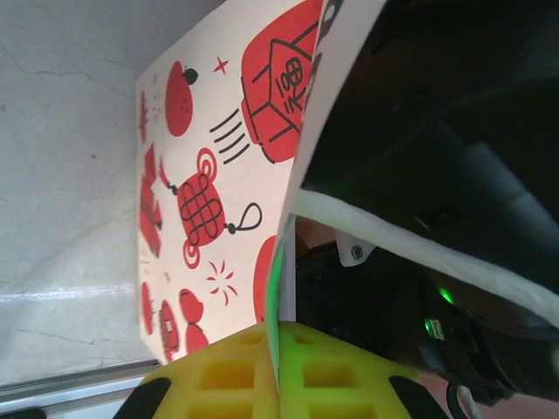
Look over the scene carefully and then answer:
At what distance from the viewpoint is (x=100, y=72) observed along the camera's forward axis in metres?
0.251

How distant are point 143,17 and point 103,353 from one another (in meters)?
0.272

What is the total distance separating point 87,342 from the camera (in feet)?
0.913

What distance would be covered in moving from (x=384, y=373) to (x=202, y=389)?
0.111ft

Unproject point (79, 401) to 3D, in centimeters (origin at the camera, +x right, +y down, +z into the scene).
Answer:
(-16.3, 16.0, 28.5)

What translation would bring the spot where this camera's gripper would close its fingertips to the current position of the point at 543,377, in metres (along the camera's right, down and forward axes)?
(0.074, 0.011, 0.002)

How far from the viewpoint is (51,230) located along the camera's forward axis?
252 millimetres

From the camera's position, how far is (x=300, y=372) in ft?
0.213

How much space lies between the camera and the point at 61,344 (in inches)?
10.57

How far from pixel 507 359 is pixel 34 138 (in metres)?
0.290

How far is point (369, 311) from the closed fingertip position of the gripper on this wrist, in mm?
66

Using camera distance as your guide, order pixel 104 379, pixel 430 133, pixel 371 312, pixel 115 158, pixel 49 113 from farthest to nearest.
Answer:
1. pixel 104 379
2. pixel 115 158
3. pixel 49 113
4. pixel 371 312
5. pixel 430 133

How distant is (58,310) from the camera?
0.864ft

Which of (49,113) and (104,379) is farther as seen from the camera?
(104,379)

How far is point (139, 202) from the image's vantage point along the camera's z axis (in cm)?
25.9

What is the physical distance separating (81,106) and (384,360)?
26.5cm

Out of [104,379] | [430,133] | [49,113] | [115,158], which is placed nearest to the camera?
[430,133]

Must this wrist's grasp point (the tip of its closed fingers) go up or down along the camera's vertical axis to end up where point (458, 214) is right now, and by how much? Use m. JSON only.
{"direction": "up", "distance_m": 0.035}

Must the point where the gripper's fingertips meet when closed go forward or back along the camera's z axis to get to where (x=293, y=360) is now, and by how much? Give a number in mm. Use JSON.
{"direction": "back", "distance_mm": 24}

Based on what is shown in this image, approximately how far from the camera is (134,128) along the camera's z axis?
269 millimetres

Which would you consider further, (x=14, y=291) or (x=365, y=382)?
(x=14, y=291)

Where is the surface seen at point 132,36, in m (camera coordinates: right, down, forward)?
(-0.108, -0.132, 0.257)

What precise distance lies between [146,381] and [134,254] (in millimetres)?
241

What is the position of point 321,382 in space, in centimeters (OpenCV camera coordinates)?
(1.0, 3.6, 7.1)

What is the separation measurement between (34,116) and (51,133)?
1.4 cm

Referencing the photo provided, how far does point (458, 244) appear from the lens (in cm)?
6.2
